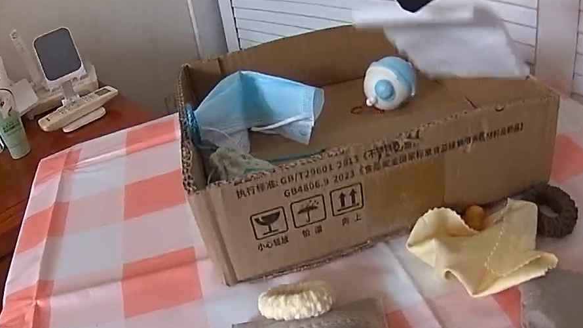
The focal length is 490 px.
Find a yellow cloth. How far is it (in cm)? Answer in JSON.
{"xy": [494, 258], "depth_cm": 27.0}
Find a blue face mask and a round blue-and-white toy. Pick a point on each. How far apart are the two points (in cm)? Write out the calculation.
Blue face mask: at (247, 101), depth ≈ 42.3 cm
Round blue-and-white toy: at (388, 83), depth ≈ 40.7 cm
Gap in the image plane ≈ 12.4 cm
Depth gap = 42.3 - 40.7 = 1.6 cm
Distance = √(gap in the image plane² + depth gap²) = √(12.4² + 1.6²) = 12.5 cm
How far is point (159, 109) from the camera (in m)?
1.108
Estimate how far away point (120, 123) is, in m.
0.695
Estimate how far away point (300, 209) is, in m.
0.288
